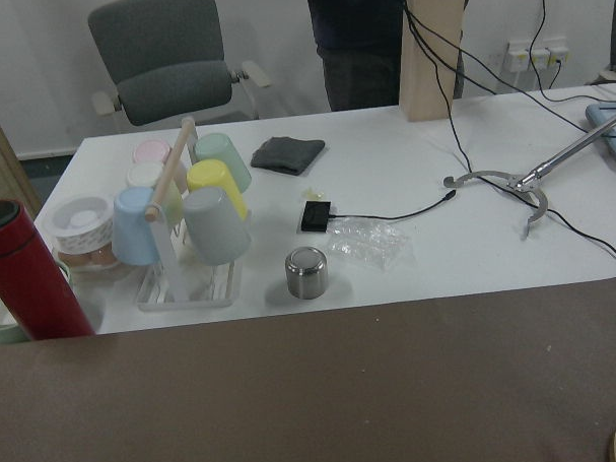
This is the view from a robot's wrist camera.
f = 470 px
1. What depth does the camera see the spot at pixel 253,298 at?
around 662 mm
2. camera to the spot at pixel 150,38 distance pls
around 1730 mm
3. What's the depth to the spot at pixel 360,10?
around 1212 mm
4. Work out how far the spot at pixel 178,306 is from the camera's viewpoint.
around 645 mm
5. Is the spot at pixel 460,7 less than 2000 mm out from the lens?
yes
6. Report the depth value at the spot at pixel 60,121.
around 2339 mm
